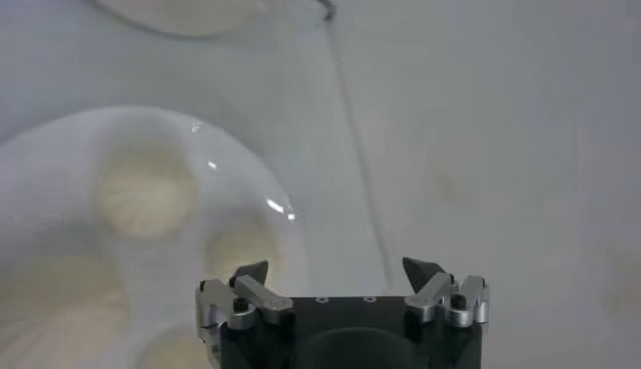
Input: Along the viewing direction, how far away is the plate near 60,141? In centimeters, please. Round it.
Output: Close to 25 cm.
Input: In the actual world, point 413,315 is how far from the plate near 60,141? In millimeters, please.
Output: Around 280 mm.
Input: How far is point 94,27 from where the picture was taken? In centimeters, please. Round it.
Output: Point 94,27 sits about 31 cm away.
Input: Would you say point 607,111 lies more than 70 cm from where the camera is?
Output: no
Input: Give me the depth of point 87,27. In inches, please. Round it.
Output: 12 in from the camera.
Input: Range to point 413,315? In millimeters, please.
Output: Depth: 151 mm.
